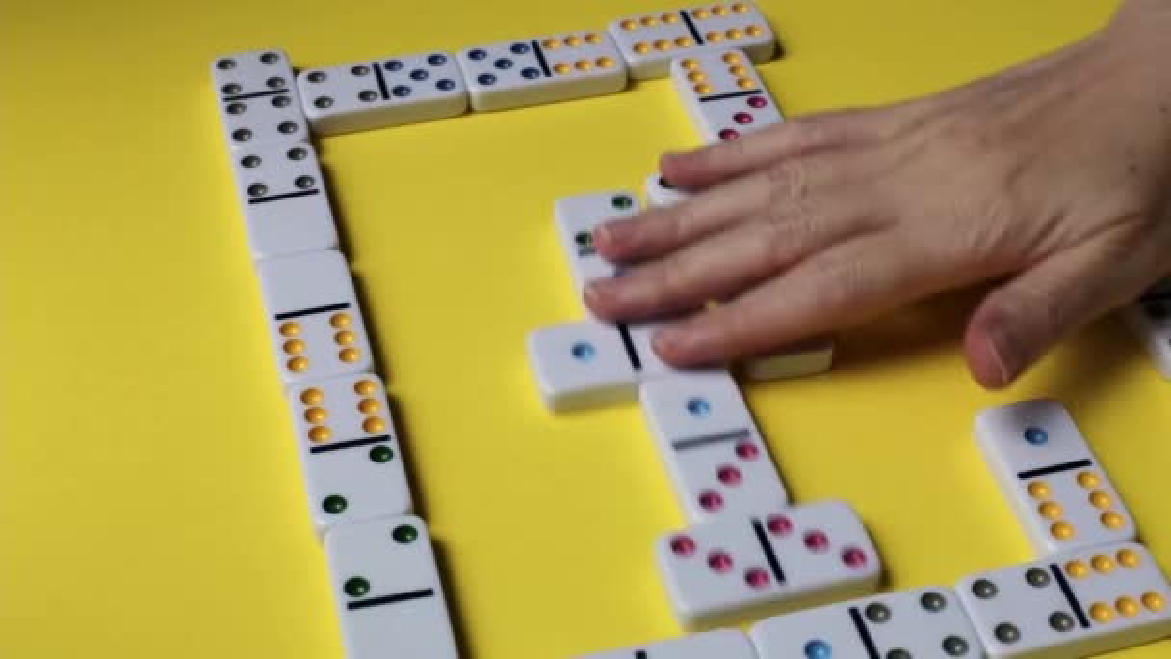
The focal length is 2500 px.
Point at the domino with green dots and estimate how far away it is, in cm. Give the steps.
Position in the image: (349, 449)
Endpoints: (332, 378), (366, 519)
Span in pixels = sqrt((366 - 332)^2 + (519 - 378)^2) = 145 px
Actual span ≈ 3.8 cm
Distance = focal length * actual span / span in pixels = 2500 * 3.8 / 145 = 65.5 cm
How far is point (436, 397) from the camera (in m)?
0.680
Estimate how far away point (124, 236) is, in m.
0.733
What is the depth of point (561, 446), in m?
0.666
